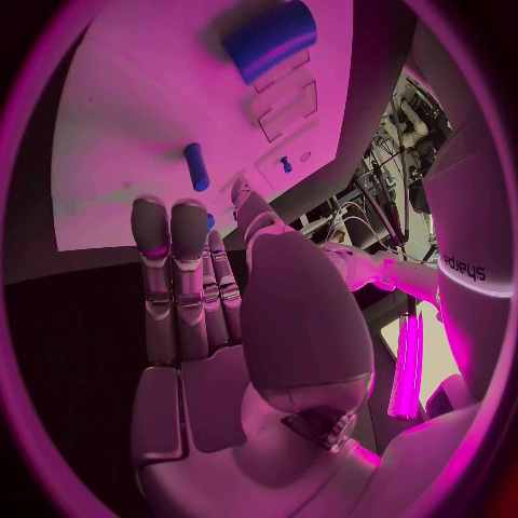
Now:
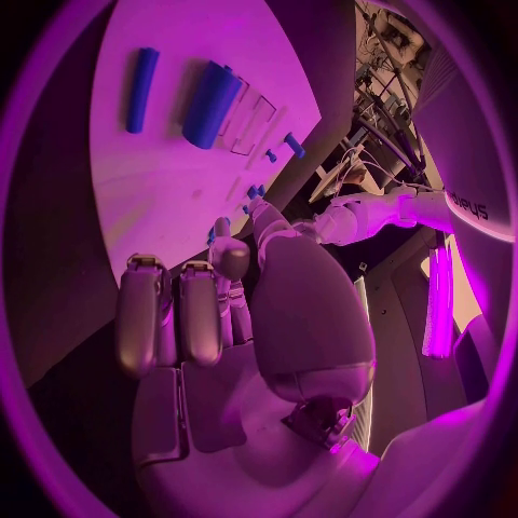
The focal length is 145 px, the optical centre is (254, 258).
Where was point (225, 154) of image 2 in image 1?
[244, 127]
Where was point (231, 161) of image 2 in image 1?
[246, 141]
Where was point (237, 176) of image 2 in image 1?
[244, 167]
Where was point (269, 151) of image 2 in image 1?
[285, 159]
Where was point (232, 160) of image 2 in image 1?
[248, 141]
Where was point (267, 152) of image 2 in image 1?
[282, 159]
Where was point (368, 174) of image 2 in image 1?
[347, 236]
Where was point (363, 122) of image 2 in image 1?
[360, 184]
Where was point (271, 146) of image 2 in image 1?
[288, 154]
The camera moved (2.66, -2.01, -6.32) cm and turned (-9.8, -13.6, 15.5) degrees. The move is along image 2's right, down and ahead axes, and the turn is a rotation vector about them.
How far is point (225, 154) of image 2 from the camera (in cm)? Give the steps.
Same point in image 1: (244, 127)
Lens distortion: too large to triangulate
Estimated depth: about 18.2 cm
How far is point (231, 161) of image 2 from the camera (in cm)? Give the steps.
Same point in image 1: (246, 141)
Lens distortion: too large to triangulate
Estimated depth: about 20.2 cm
